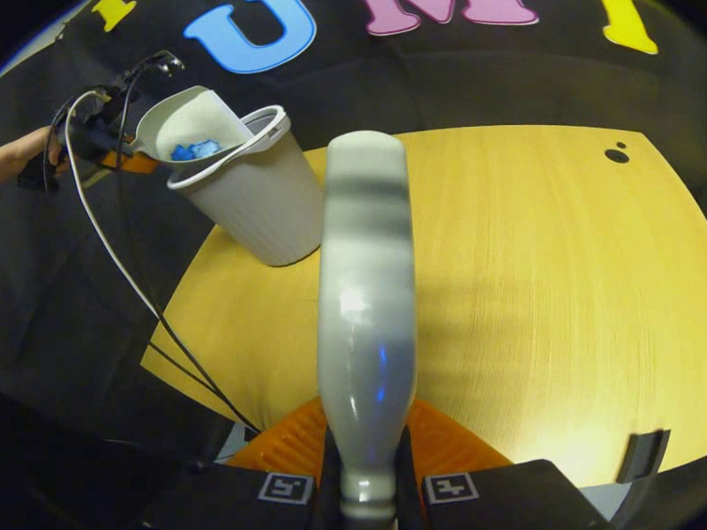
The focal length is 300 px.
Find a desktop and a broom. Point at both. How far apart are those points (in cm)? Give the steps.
Desktop: pixel (554, 290), depth: about 31.3 cm
Broom: pixel (364, 311), depth: about 9.5 cm
Difference in the image plane: about 23.8 cm
Depth difference = 31.3 - 9.5 = 21.8 cm
Total distance = sqrt(difference in the image plane^2 + depth difference^2) = sqrt(23.8^2 + 21.8^2) = 32.3 cm
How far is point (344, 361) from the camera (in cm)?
9.3
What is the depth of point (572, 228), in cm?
34.4
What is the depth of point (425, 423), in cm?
10.3
